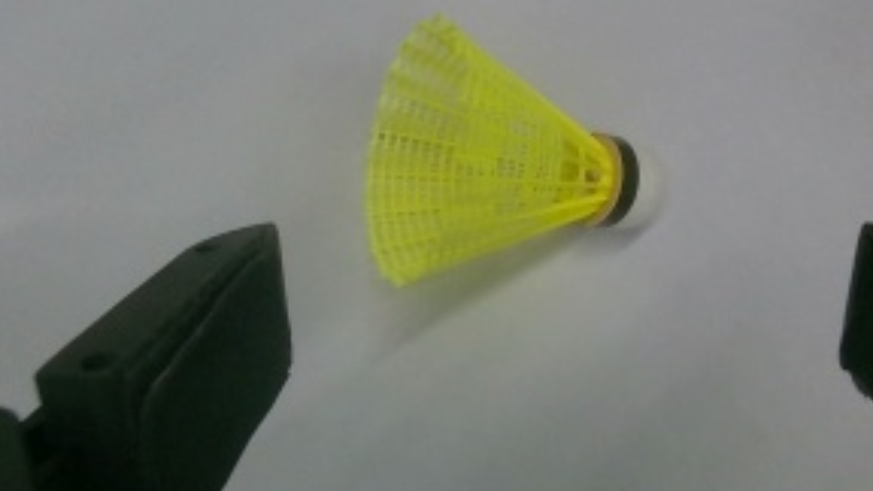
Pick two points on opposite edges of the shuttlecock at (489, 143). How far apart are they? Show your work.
Real size ≈ 5.5 cm
Edge pixels: (457, 26), (518, 244)
Apparent size = √((518 − 457)² + (244 − 26)²) = 226 px
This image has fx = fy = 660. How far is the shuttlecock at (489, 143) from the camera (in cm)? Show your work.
Depth = focal length × real size / apparent size = 660 × 5.5 / 226 = 16.1 cm
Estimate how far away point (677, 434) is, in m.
0.182
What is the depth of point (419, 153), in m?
0.184
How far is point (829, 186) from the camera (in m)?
0.225
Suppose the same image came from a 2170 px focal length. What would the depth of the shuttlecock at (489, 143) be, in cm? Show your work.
Depth = focal length × real size / apparent size = 2170 × 5.5 / 226 = 52.8 cm
